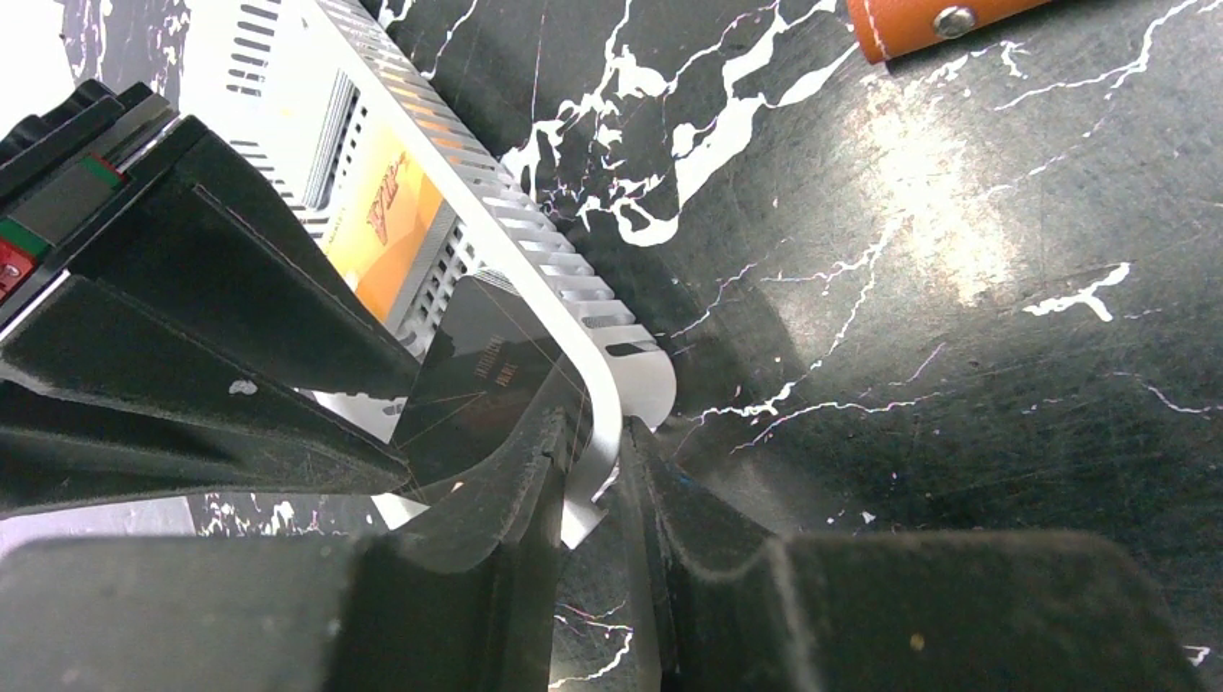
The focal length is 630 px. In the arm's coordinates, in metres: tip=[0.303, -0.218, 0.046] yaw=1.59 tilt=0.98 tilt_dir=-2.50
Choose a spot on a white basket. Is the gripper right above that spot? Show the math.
White basket: at (506, 241)
Spot straight below the gripper: (660, 405)
Offset right in the image ≈ -0.018 m
Offset up in the image ≈ 0.043 m
Image right, in the arm's axes = (cos(yaw), sin(yaw)) = (cos(1.59), sin(1.59)) = (-0.019, 1.000)
Image up, in the arm's axes = (-sin(yaw), cos(yaw)) = (-1.000, -0.019)
Move = offset right × image right + offset up × image up = -0.018 × (-0.019, 1.000) + 0.043 × (-1.000, -0.019) = (-0.043, -0.019) m
New position = tip + move = (0.303, -0.218) + (-0.043, -0.019) = (0.260, -0.237) m
Distance to move = √((-0.043)² + (-0.019)²) = 0.047 m
Lined up (within 0.02 m)? 0.047 ≥ 0.02, so no
